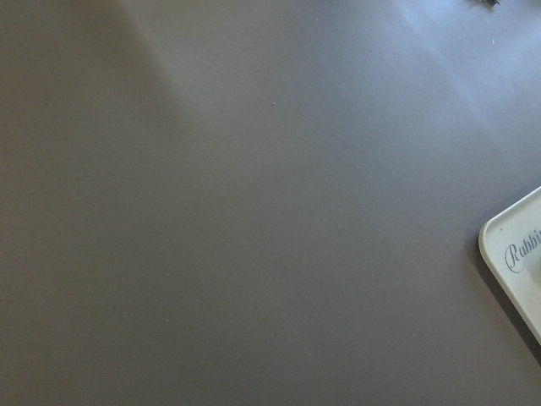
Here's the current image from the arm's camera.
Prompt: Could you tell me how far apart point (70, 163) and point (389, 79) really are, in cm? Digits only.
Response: 35.6

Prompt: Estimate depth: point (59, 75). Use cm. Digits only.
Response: 35.2

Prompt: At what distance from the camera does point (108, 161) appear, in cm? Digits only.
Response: 33.5

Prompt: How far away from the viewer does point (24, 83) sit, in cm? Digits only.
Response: 34.0

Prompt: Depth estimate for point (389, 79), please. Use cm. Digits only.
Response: 46.7

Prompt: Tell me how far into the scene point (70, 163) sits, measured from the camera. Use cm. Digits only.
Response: 32.6

